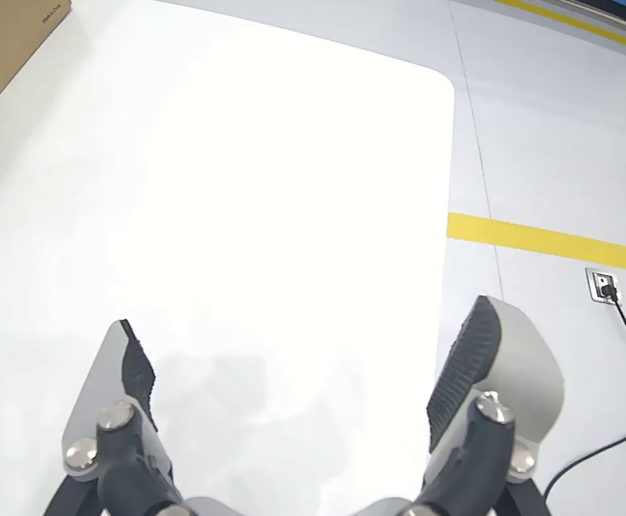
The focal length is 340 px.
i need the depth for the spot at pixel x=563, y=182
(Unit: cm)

124.4

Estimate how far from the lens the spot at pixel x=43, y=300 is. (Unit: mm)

223

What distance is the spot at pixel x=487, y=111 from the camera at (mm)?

1376

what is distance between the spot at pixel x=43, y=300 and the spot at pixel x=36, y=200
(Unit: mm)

87

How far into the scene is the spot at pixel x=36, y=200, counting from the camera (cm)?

25.8

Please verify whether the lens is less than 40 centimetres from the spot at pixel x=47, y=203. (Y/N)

Y

